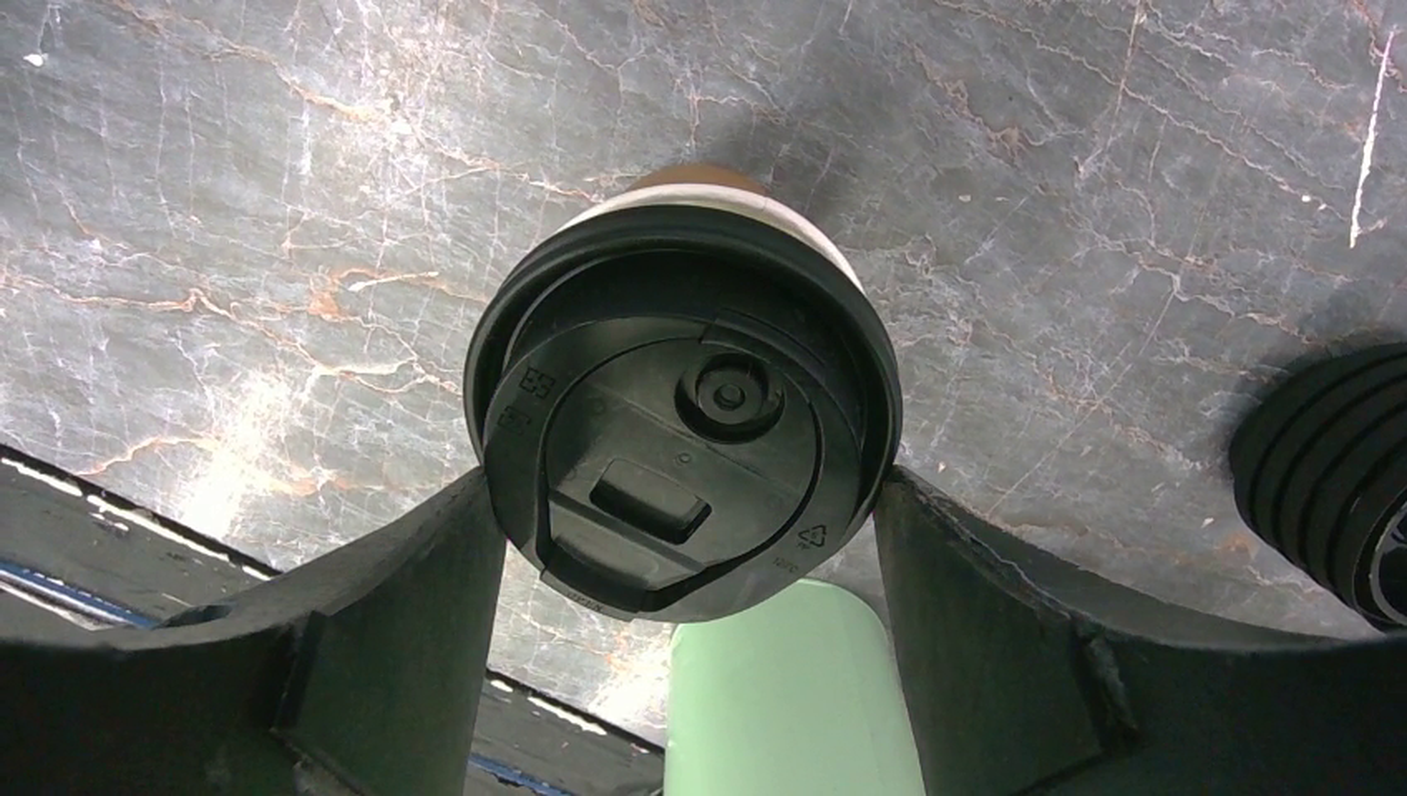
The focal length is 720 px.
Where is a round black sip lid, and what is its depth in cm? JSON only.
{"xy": [681, 373], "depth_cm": 12.1}
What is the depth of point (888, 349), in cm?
13.2
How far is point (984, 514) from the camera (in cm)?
30.4
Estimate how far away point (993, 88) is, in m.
0.222
